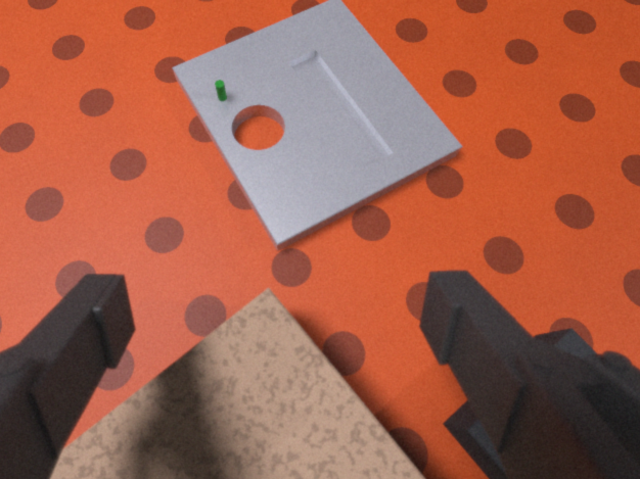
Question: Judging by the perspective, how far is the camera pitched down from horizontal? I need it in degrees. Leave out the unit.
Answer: 69

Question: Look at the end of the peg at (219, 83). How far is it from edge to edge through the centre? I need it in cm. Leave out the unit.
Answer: 0.5

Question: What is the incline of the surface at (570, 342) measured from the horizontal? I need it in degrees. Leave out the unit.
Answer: 0

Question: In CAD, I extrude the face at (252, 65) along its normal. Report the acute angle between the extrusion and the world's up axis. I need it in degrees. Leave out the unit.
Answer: 0

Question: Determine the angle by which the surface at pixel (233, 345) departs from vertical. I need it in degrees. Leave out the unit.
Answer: 90

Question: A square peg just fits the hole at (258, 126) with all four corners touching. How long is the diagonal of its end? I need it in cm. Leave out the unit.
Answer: 2.8

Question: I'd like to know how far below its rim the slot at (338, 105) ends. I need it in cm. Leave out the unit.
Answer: 0.5

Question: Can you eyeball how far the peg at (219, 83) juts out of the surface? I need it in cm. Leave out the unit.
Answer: 1.1

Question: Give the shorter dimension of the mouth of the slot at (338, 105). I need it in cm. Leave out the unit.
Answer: 1.8

